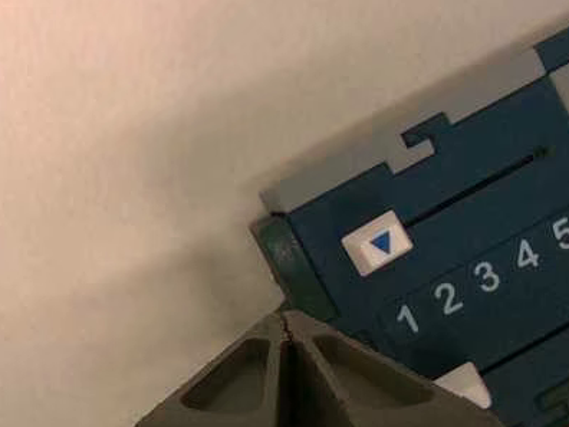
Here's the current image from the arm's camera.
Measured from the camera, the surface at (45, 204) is 11 inches away.
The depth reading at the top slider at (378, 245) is 8 inches.
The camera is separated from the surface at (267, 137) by 11 inches.
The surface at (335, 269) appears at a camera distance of 8 inches.
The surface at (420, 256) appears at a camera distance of 8 inches.
